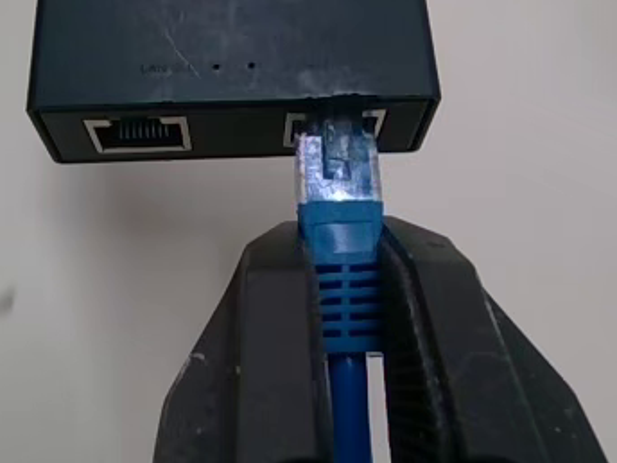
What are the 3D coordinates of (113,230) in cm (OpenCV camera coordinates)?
(-3.9, 0.0, 14.0)

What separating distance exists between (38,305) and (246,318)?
0.07 metres

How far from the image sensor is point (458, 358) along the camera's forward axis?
2.69 inches

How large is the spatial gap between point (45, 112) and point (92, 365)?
58 millimetres

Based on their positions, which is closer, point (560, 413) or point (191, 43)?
point (560, 413)

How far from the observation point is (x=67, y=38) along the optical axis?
0.09 m

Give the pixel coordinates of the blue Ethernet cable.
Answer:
(343, 270)

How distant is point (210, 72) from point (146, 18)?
0.01 metres

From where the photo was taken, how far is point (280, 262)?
84mm

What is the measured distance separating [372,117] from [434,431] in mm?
49

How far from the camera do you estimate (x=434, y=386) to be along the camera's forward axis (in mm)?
67

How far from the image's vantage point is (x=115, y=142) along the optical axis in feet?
0.33

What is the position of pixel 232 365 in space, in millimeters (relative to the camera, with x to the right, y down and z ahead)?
(-7, 13, 68)

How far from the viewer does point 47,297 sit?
133 millimetres

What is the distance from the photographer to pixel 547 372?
0.07 metres

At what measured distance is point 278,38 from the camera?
0.317 feet

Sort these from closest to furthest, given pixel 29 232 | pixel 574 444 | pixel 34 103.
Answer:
1. pixel 574 444
2. pixel 34 103
3. pixel 29 232

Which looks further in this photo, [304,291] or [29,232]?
[29,232]
